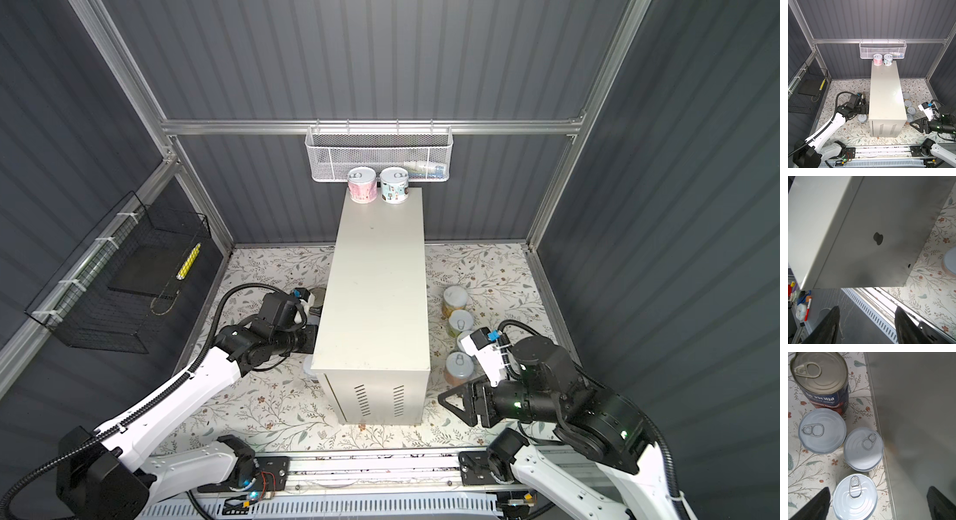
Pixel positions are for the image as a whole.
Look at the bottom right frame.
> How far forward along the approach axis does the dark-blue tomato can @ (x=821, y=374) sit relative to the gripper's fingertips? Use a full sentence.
The along-axis distance from the fingertips to the dark-blue tomato can @ (x=821, y=374) works out to 10.9cm.
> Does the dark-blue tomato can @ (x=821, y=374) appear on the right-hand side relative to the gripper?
nope
